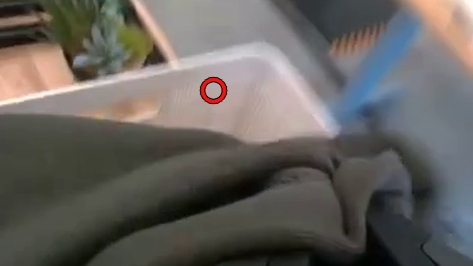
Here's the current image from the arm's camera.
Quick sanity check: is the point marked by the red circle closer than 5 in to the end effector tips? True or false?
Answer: False
